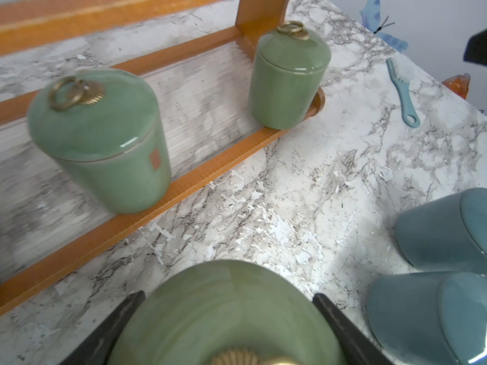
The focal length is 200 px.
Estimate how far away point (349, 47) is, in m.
0.416
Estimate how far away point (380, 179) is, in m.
0.295
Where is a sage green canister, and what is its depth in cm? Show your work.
Pixel: (95, 118)
Opposite edges: (70, 176), (152, 90)
Apparent size = √((152 - 70)² + (176 - 90)²) = 119 px
Real size ≈ 7.6 cm
Depth = focal length × real size / apparent size = 200 × 7.6 / 119 = 12.8 cm
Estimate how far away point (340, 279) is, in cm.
22.9
